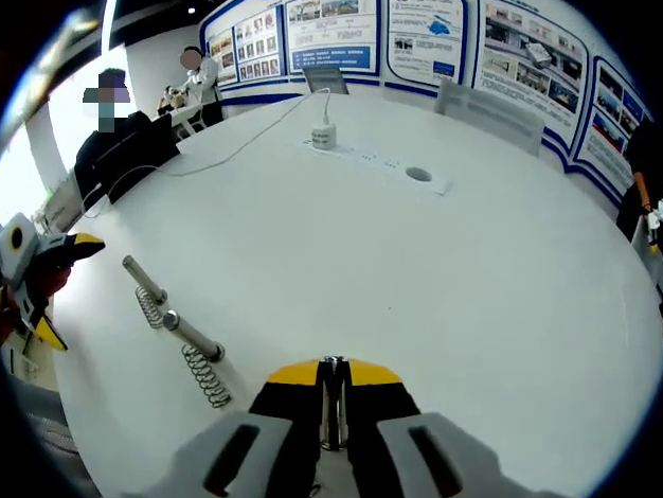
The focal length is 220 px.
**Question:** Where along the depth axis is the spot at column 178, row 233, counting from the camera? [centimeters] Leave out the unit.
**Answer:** 22.6

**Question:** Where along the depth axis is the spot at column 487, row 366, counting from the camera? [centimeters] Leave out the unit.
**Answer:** 11.9

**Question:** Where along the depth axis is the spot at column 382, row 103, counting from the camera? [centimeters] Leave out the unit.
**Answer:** 68.4

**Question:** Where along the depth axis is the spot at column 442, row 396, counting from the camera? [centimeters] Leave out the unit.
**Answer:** 11.0

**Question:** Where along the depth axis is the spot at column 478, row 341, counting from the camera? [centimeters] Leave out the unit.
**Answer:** 13.3

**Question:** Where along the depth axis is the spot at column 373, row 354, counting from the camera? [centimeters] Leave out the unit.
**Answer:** 13.6

